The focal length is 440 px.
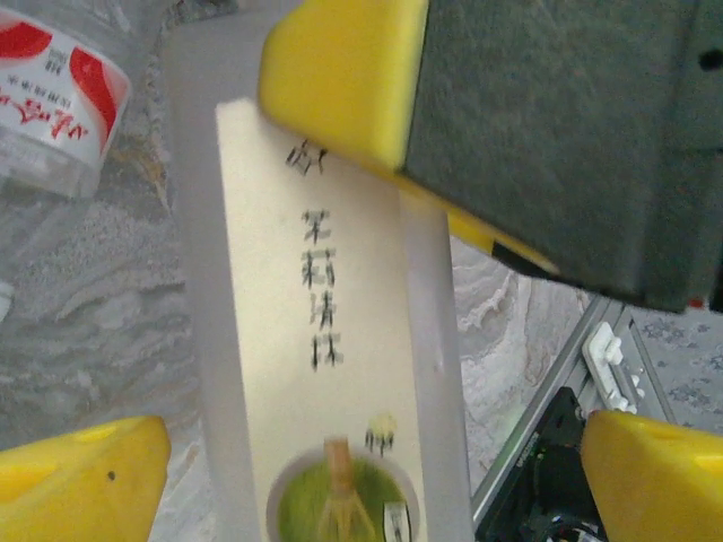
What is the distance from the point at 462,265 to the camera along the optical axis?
1.363 ft

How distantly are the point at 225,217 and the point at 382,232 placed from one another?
2.9 cm

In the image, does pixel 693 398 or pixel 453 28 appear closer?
pixel 453 28

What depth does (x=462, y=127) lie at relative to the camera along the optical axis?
5.6cm

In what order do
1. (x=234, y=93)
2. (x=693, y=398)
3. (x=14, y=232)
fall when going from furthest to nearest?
(x=693, y=398) → (x=14, y=232) → (x=234, y=93)

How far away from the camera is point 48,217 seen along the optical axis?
22.0 centimetres

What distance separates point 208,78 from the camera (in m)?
0.08

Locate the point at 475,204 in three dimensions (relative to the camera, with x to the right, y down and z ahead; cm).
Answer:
(1.4, -0.9, 5.7)

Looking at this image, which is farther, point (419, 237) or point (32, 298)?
point (32, 298)

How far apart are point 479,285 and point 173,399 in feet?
0.94

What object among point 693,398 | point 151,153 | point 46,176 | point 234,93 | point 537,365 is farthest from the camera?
point 693,398

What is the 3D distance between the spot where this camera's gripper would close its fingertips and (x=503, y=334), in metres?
0.37

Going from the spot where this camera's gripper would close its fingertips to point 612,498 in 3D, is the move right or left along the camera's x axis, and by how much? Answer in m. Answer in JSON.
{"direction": "right", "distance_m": 0.045}

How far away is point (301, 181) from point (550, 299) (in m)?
0.48

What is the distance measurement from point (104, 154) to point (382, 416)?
179mm

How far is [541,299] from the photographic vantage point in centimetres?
49.3

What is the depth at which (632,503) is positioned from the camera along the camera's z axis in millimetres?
77

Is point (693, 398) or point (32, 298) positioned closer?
point (32, 298)

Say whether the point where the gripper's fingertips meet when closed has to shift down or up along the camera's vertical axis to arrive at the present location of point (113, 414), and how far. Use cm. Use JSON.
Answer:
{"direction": "down", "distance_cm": 3.9}

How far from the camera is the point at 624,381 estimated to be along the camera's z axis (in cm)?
53.3

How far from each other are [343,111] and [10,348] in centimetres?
22.3

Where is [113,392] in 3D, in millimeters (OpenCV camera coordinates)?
(-131, 62, 227)

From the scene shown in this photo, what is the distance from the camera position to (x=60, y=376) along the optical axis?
214 mm

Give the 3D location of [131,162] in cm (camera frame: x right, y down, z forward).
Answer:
(-13.3, -6.2, 24.8)

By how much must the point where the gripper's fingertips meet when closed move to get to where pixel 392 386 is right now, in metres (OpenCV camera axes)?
(0.004, -0.013, -0.007)

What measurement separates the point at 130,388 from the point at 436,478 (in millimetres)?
200

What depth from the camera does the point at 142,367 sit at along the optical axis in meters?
0.24
